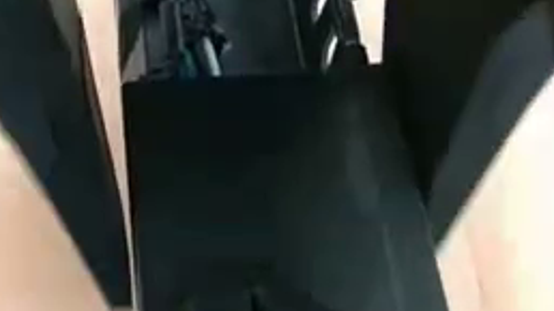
* **measured depth of the surface at (501, 22) (cm):** 10.5
* **measured depth of the surface at (518, 106) (cm):** 11.7
* **measured depth of the surface at (282, 93) (cm):** 12.2
* **measured depth of the surface at (74, 211) (cm):** 11.0
* **measured depth of the surface at (447, 31) (cm):** 11.8
* **measured depth of the surface at (183, 230) (cm):** 10.8
* **the surface at (181, 286) camera range (cm):** 10.4
